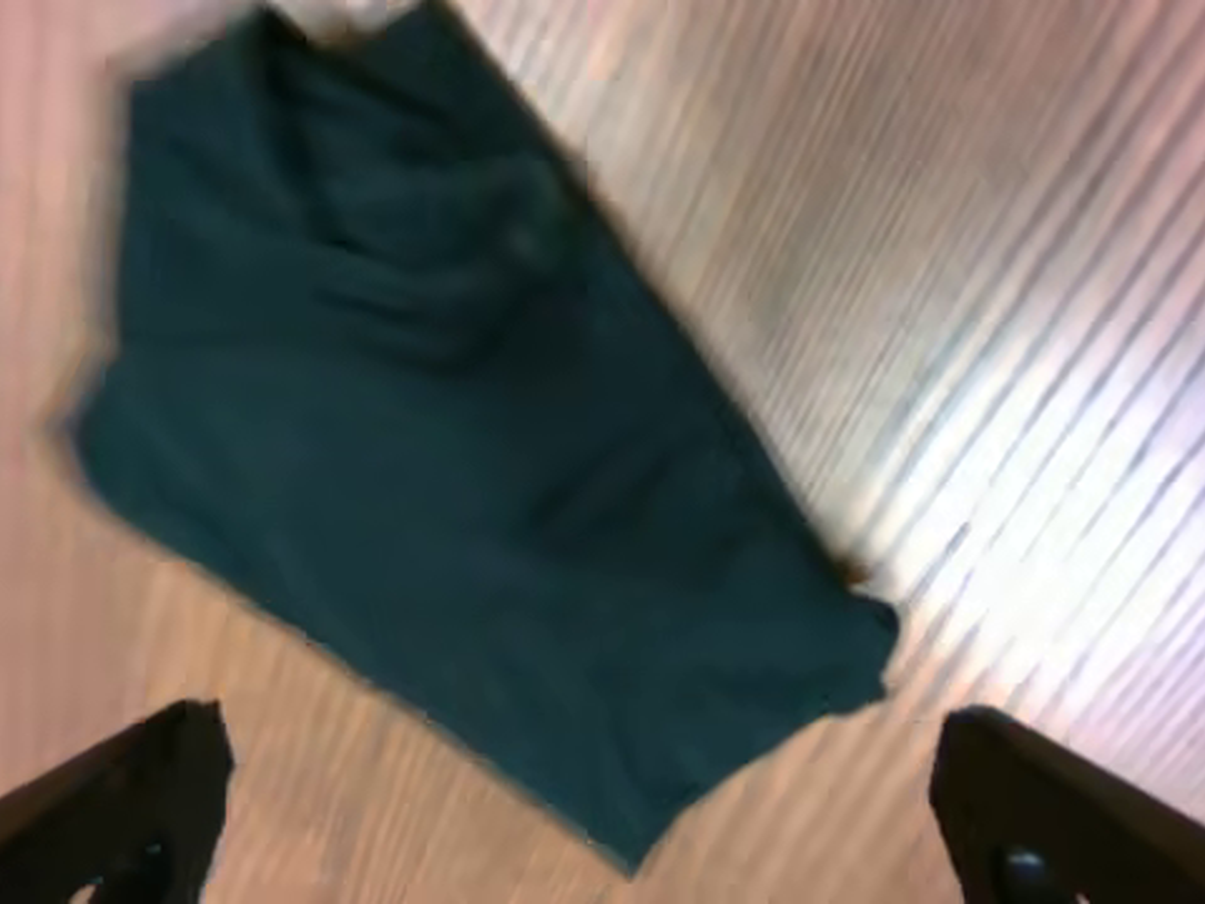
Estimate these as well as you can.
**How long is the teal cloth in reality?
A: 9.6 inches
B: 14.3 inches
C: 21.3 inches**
A

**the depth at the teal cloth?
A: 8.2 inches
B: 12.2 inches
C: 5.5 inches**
A

